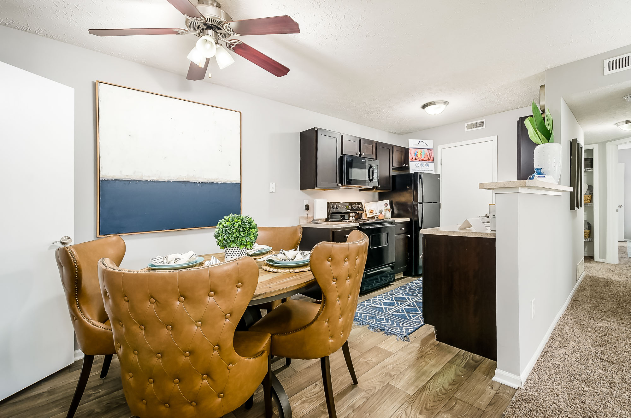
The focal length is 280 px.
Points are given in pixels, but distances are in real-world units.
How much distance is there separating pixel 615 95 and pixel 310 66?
3.03m

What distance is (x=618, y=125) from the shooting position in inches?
152

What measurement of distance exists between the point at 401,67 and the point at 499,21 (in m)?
0.86

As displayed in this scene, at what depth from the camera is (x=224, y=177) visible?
10.1 feet

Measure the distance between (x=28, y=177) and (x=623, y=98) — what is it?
5204 millimetres

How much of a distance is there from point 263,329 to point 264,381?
10.2 inches

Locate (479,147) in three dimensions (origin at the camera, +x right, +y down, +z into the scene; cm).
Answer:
(262, -99, 441)

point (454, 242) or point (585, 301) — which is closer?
point (454, 242)

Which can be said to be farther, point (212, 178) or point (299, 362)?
point (212, 178)

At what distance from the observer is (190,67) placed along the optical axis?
2.16 meters

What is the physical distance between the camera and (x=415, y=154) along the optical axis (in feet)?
15.6

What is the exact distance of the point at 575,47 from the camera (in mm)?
2371

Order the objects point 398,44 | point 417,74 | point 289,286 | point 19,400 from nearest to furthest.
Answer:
point 289,286 → point 19,400 → point 398,44 → point 417,74

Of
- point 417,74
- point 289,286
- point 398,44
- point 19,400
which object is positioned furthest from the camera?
point 417,74

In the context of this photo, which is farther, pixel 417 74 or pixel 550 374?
pixel 417 74

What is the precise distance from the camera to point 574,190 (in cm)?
299

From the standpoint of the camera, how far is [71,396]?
1728 mm

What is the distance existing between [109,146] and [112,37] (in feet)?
2.84

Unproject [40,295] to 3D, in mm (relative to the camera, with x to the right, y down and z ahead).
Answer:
(-1905, 598, 1907)

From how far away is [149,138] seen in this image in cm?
260

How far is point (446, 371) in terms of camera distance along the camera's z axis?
6.33 feet

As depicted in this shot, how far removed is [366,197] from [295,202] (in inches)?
60.9

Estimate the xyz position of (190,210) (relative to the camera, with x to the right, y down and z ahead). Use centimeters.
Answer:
(-130, 2, 286)
